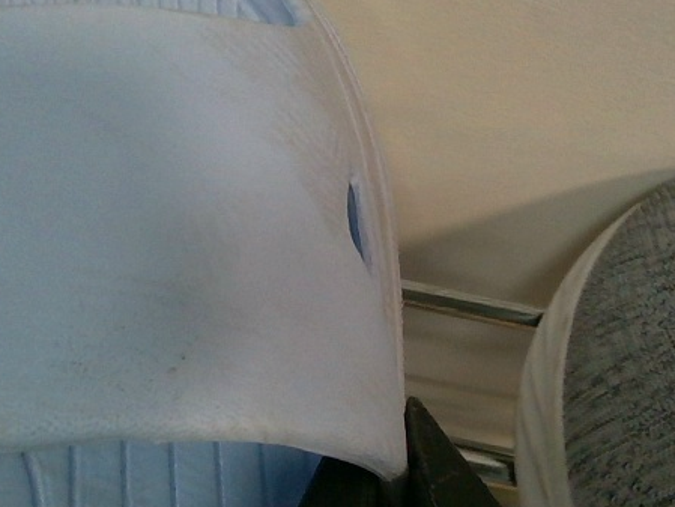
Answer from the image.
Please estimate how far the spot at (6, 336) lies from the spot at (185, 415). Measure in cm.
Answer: 2.1 cm.
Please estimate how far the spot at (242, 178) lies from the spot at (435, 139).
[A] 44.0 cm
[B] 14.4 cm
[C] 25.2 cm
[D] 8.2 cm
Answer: [B]
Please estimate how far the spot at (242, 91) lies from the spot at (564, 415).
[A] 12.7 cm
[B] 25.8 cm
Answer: [A]
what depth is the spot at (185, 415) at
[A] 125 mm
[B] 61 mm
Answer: [B]
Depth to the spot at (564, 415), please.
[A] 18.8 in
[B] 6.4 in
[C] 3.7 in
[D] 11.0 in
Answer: [B]
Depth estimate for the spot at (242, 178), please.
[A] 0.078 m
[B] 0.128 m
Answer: [A]
